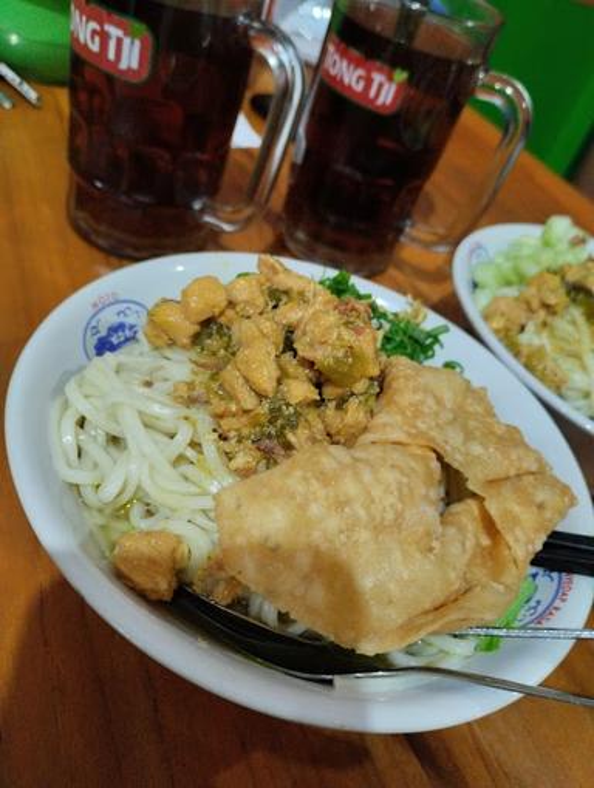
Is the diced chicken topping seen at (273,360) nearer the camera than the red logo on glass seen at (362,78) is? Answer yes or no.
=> yes
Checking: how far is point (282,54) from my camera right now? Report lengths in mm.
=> 412 mm
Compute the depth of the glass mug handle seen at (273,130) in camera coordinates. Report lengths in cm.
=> 43.6 cm
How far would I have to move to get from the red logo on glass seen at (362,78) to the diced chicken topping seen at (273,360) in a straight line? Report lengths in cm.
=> 16.1 cm
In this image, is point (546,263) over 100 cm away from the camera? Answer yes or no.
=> no
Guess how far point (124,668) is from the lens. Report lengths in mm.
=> 323 mm
